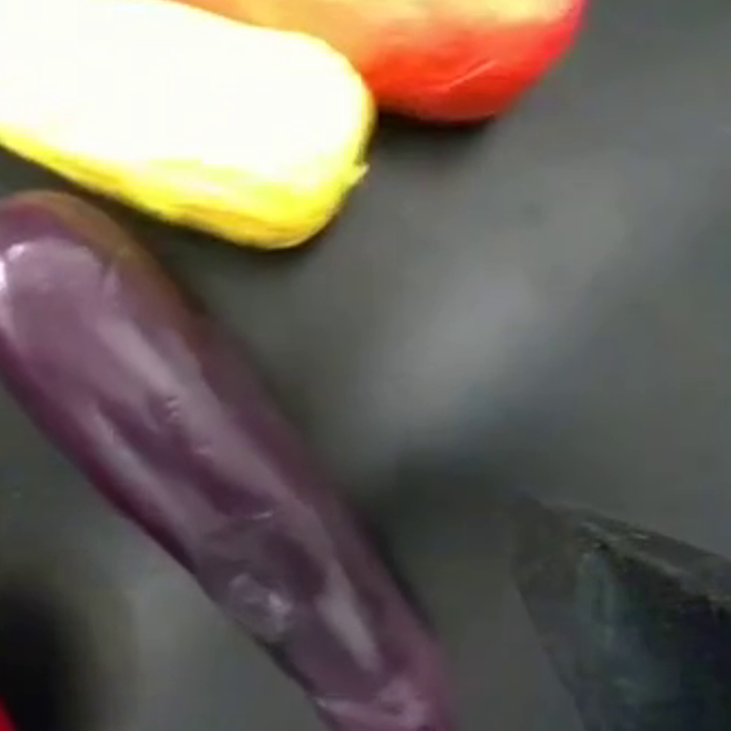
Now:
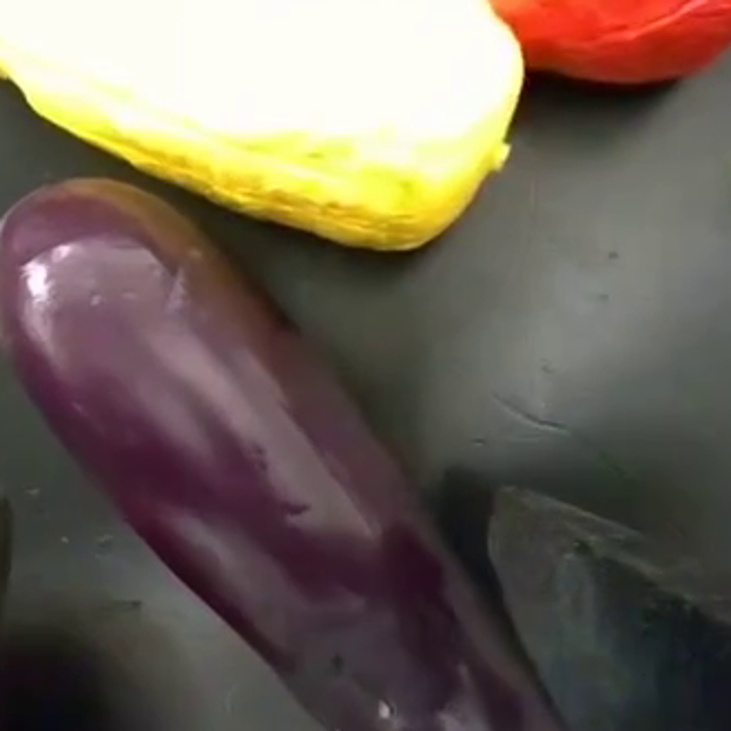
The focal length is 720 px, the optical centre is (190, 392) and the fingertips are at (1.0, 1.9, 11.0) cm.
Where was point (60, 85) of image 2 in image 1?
[9, 115]
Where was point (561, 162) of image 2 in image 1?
[413, 181]
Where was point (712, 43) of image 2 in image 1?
[507, 93]
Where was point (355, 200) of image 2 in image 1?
[248, 209]
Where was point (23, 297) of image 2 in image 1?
out of view
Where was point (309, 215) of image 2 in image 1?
[214, 221]
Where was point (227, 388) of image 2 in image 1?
[157, 362]
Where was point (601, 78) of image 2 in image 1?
[433, 116]
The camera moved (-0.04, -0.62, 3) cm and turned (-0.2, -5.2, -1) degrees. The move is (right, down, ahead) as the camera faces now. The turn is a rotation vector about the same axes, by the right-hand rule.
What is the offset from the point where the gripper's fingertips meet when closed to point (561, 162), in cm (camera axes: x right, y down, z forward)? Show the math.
In image 1: (413, 181)
Lens distortion: small
Without the rotation = (413, 181) rotated by (0.2, 5.2, 1) degrees = (491, 176)
Parallax in x = 491 - 561 = -70 px
Pixels from centre = 491 - 190 = 301 px
Depth = (focal length × move right - pixels from centre × move ahead) / parallax = (720 × (-0.04) - 301 × 3) / (-70) = (-28.8 - 903) / (-70) = -931.8 / (-70) = 13.3 cm
Right of the camera = (x - centre x) × depth / focal length = (561 - 190) × 13.3 / 720 = 6.9 cm
Down from the camera = (y - centre y) × depth / focal length = (162 - 392) × 13.3 / 720 = -4.2 cm
Offset = (right, down, depth) - fingertips = (6.9, -4.2, 13.3) - (1.0, 1.9, 11.0) = (5.9, -6.1, 2.3) cm
If I closed now, would that point be between the fingertips? no
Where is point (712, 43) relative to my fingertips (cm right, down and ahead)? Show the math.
In image 1: (507, 93)
Lens distortion: small
Without the rotation = (507, 93) rotated by (0.2, 5.2, 1) degrees = (595, 83)
Parallax in x = 595 - 712 = -117 px
Pixels from centre = 595 - 190 = 405 px
Depth = (focal length × move right - pixels from centre × move ahead) / parallax = (720 × (-0.04) - 405 × 3) / (-117) = (-28.8 - 1215) / (-117) = -1243.8 / (-117) = 10.6 cm
Right of the camera ≈ 7.8 cm
Down from the camera ≈ -5.3 cm
Offset = (right, down, depth) - fingertips = (7.8, -5.3, 10.6) - (1.0, 1.9, 11.0) = (6.8, -7.2, -0.4) cm
If I closed now, would that point be between the fingertips? no
